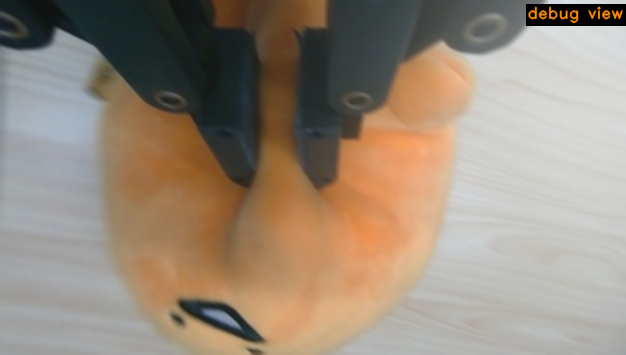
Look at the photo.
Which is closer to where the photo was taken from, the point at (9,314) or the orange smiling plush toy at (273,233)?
The orange smiling plush toy at (273,233)

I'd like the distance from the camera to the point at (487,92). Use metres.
0.192 m

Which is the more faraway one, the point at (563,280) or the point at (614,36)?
The point at (563,280)

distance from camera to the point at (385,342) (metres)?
0.258 m

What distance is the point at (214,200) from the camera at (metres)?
0.143 m

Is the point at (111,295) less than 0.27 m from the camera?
Yes

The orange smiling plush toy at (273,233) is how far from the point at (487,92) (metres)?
0.144 m

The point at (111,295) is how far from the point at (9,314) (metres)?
0.054 m

